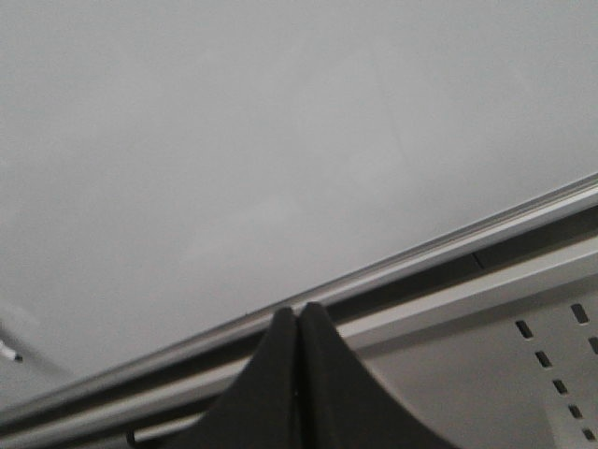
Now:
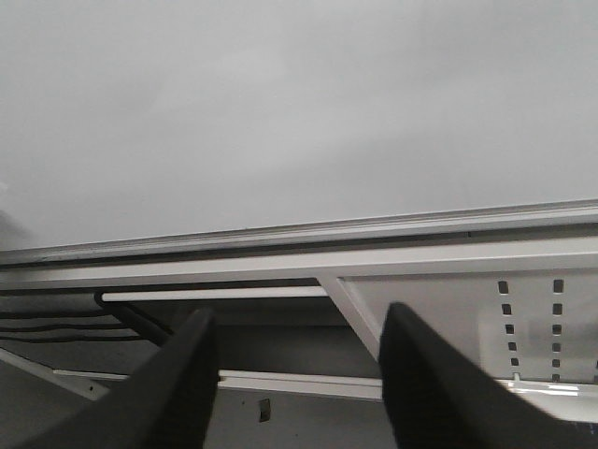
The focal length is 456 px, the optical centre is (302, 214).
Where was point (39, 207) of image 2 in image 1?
[63, 335]
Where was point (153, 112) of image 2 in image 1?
[138, 208]
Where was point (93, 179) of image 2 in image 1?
[103, 290]
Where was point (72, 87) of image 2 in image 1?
[72, 201]
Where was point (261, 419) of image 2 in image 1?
out of view
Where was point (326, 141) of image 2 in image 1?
[285, 198]
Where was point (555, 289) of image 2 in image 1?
[579, 318]
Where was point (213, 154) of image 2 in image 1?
[196, 237]
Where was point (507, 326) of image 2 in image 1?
[556, 384]
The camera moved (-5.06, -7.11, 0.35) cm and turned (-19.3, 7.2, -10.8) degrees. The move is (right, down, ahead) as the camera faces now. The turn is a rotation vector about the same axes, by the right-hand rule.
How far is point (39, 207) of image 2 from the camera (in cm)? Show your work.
Same point in image 1: (63, 335)
Lens distortion: small
Without the rotation = (63, 335) rotated by (19.3, -7.2, 10.8) degrees = (-16, 127)
Parallax in y = 127 - 207 = -80 px
Pixels from centre = 127 - 214 = -87 px
Depth = (focal length * move down - pixels from centre * move ahead) / parallax = (456 * (-7.11) - (-87) * 0.35) / (-80) = (-3242.16 - (-30.45)) / (-80) = -3211.71 / (-80) = 40.1 cm
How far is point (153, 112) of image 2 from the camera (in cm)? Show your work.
Same point in image 1: (138, 208)
Lens distortion: small
Without the rotation = (138, 208) rotated by (19.3, -7.2, 10.8) degrees = (74, 1)
Parallax in y = 1 - 112 = -111 px
Pixels from centre = 1 - 214 = -213 px
Depth = (focal length * move down - pixels from centre * move ahead) / parallax = (456 * (-7.11) - (-213) * 0.35) / (-111) = (-3242.16 - (-74.55)) / (-111) = -3167.61 / (-111) = 28.5 cm
